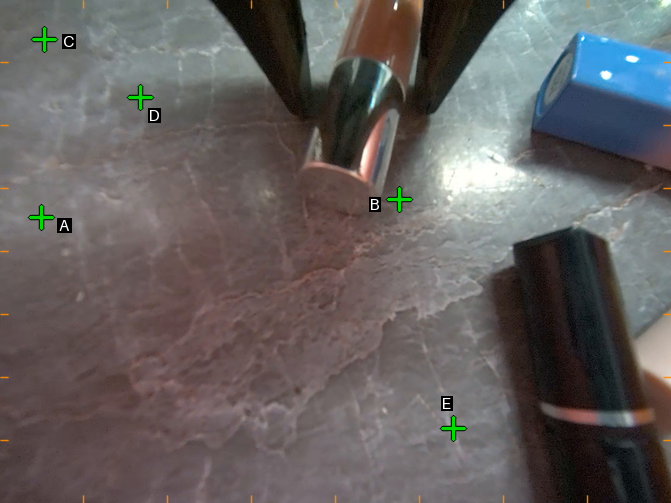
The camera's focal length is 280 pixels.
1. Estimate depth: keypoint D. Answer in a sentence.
The camera sees keypoint D at a depth of 10.7 cm.
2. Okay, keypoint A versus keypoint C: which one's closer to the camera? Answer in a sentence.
Of the two, keypoint A and keypoint C, the one nearest the camera is keypoint A.
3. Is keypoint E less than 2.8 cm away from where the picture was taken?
no
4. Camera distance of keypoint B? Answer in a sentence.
The distance from the camera to keypoint B is 8.7 cm.
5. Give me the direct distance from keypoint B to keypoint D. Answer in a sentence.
In the real scene, keypoint B and keypoint D are separated by 9.6 cm, point to point.
